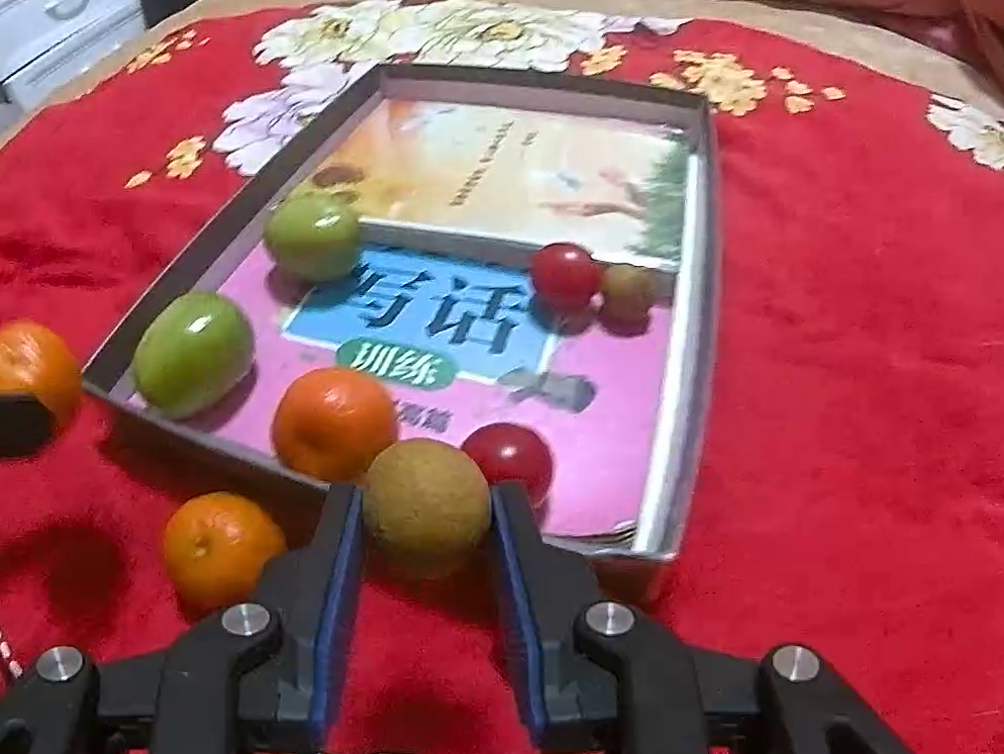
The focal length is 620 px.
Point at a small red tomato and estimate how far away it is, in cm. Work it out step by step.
Location: (507, 453)
Edges: (470, 434), (552, 479)
Size in the image = sqrt((552 - 470)^2 + (479 - 434)^2) = 94 px
True size: about 2.9 cm
Depth = focal length * true size / size in the image = 620 * 2.9 / 94 = 19.1 cm
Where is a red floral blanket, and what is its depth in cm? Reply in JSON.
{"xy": [950, 484], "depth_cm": 17.1}
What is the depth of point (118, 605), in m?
0.190
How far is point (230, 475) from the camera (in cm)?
20.7
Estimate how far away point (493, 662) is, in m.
0.168
